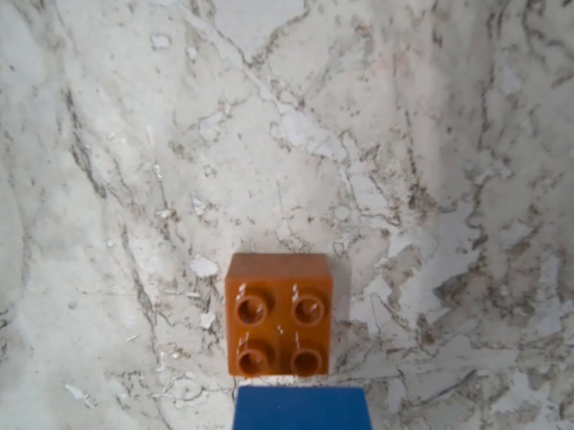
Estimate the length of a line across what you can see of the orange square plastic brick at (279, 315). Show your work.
Physical size ≈ 3.1 cm
Opposite edges: (226, 315), (331, 315)
Size in the image = 331 - 226 = 105 px
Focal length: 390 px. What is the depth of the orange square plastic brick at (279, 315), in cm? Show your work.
Depth = focal length * physical size / size in the image = 390 * 3.1 / 105 = 11.5 cm
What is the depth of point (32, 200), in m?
0.12
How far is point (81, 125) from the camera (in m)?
0.12
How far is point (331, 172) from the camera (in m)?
0.12
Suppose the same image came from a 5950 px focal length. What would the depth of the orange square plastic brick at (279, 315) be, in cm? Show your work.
Depth = focal length * physical size / size in the image = 5950 * 3.1 / 105 = 175.7 cm
